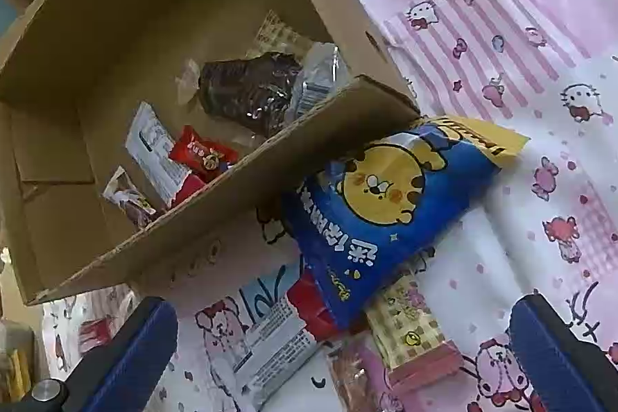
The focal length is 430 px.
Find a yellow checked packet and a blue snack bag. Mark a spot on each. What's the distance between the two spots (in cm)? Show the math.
Yellow checked packet: at (416, 336), depth: about 17.9 cm
Blue snack bag: at (380, 204), depth: about 17.6 cm
Difference in the image plane: about 6.1 cm
Depth difference = 17.9 - 17.6 = 0.3 cm
Distance = sqrt(difference in the image plane^2 + depth difference^2) = sqrt(6.1^2 + 0.3^2) = 6.1 cm
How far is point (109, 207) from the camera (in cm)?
32.9
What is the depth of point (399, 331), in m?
0.184
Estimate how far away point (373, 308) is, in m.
0.194
